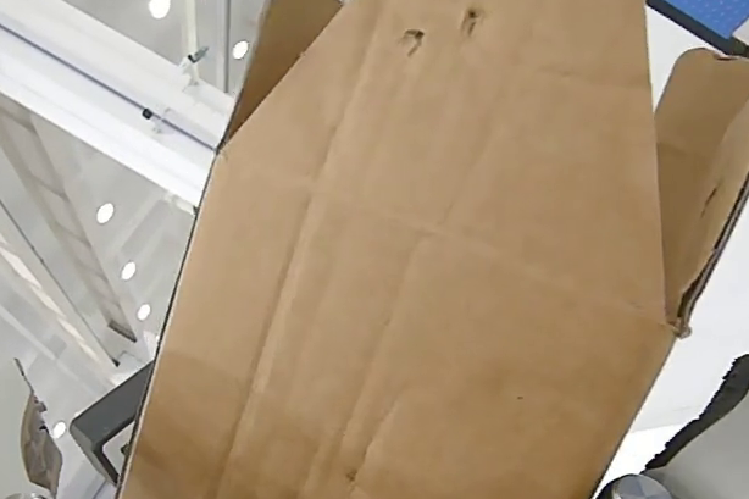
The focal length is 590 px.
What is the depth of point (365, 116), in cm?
11.1
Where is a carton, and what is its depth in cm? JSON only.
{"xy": [454, 244], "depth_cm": 10.3}
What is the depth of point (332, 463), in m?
0.115
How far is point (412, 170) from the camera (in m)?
0.107
